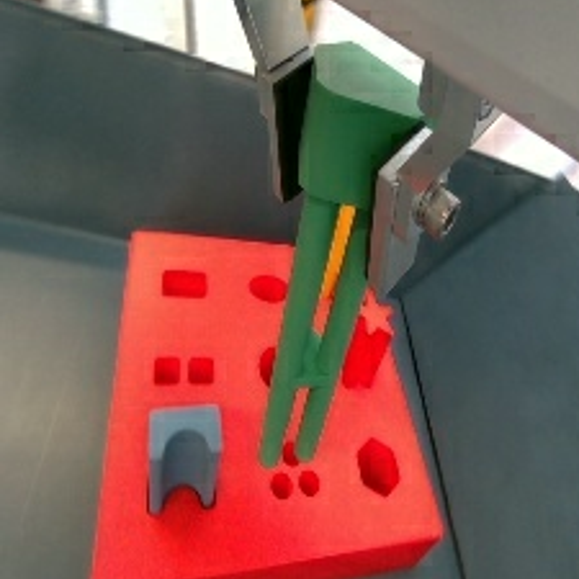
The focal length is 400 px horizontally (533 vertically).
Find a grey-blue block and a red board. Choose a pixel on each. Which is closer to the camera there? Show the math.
Grey-blue block: pixel (186, 441), depth ~ 23.0 cm
Red board: pixel (196, 328), depth ~ 32.6 cm
Comparison: 23.0 < 32.6
Closer: grey-blue block
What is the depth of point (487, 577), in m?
0.316
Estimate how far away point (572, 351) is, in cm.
35.5
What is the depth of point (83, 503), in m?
0.280
